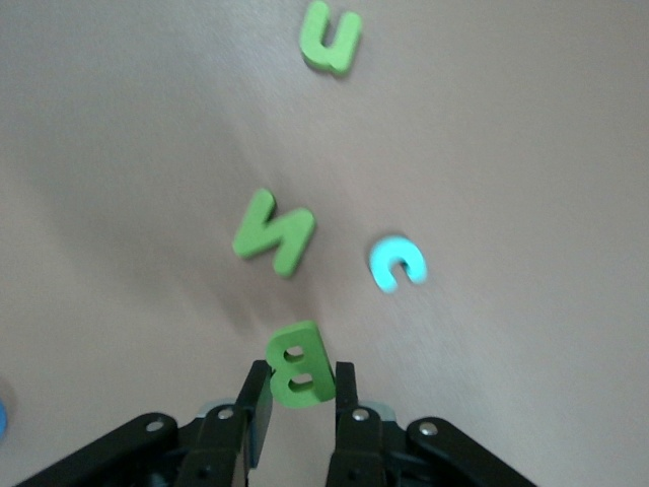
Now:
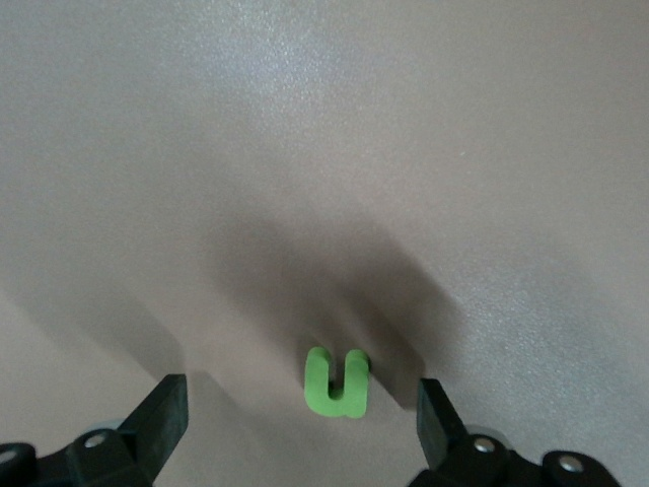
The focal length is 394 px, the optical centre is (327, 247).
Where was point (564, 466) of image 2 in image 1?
on the gripper
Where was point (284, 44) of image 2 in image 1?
out of view
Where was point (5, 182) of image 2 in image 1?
out of view
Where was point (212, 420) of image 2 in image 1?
[205, 58]
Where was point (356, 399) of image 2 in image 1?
[344, 51]
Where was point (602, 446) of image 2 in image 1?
[525, 165]
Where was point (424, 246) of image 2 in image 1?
out of view
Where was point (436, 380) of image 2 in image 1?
on the gripper
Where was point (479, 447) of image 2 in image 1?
on the gripper
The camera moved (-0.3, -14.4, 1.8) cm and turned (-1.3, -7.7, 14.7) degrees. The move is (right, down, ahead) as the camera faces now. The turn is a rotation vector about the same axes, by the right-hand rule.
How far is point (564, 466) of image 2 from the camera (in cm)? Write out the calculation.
In image 1: it moves with the camera, so can't triangulate
Depth ≈ 9.4 cm
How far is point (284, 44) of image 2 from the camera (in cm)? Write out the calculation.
In image 1: out of view, so can't triangulate
Depth ≈ 13.1 cm
